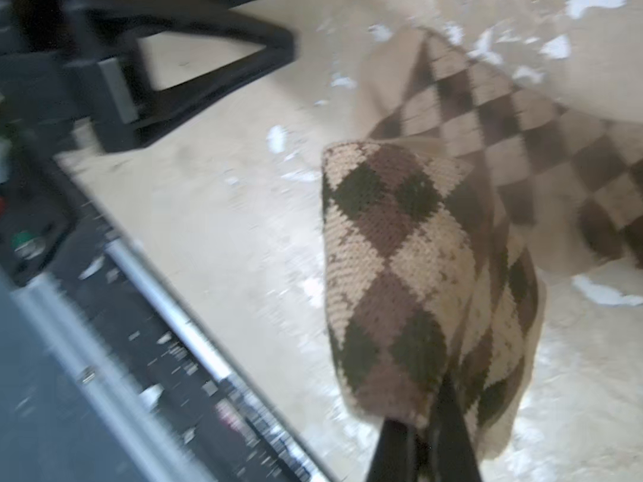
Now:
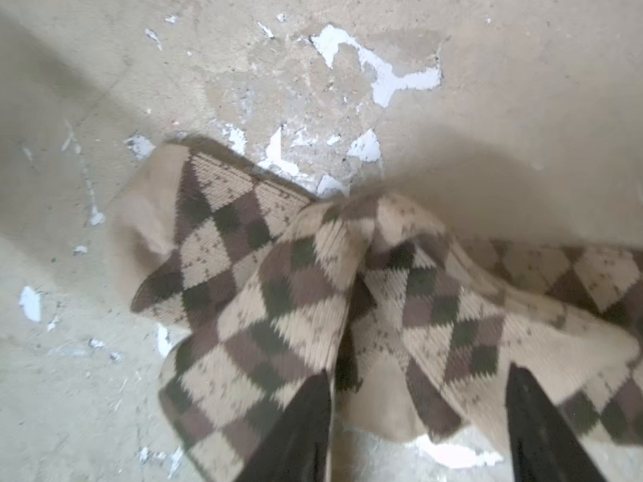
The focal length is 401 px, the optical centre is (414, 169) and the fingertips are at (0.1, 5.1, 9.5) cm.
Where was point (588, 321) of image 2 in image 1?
out of view
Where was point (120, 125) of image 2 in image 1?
[367, 15]
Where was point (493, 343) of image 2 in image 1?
out of view
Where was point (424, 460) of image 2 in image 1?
[577, 294]
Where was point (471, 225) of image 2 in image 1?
[638, 113]
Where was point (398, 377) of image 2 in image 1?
[566, 221]
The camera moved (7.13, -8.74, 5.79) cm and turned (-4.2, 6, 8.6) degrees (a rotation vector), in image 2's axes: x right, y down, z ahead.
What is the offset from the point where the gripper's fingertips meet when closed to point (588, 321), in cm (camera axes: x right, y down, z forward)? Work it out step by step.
Same point in image 1: out of view, so can't triangulate
Depth ≈ 16.7 cm
Right of the camera ≈ 7.2 cm
Down from the camera ≈ 5.9 cm
From the fingertips = (right, down, depth) - fingertips = (7.2, 5.9, 16.7) - (0.1, 5.1, 9.5) = (7.1, 0.8, 7.2) cm
Would closing now pinch that exact spot? no
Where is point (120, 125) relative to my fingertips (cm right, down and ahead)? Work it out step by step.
Same point in image 1: (367, 15)
Lens distortion: small
Corrected for the turn = (367, 15) rotated by (4.2, -6, -8.6) degrees = (295, -11)
Disparity in x = 295 - 120 = 175 px
Pixels from centre = 295 - 414 = -119 px
Depth = (focal length * move right - pixels from centre * move ahead) / disparity = (401 * 7.13 - (-119) * 5.79) / 175 = (2859.13 - (-689.01)) / 175 = 3548.14 / 175 = 20.3 cm
Right of the camera ≈ -15.0 cm
Down from the camera ≈ -2.1 cm
From the fingertips = (right, down, depth) - fingertips = (-15.0, -2.1, 20.3) - (0.1, 5.1, 9.5) = (-15.1, -7.2, 10.8) cm
Would closing now pinch that exact spot? no
